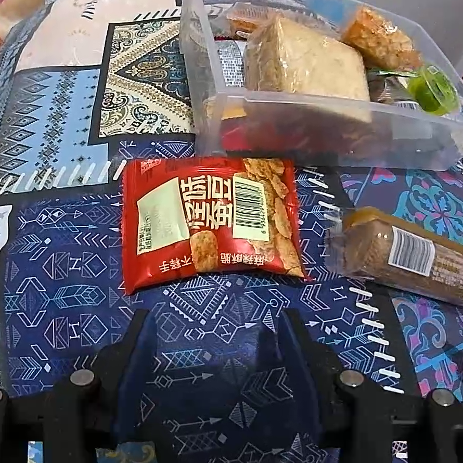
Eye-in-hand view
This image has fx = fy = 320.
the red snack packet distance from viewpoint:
15.1 cm
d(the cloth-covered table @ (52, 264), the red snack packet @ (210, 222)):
8.7 cm
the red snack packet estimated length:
9.5 cm
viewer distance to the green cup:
20.5 cm
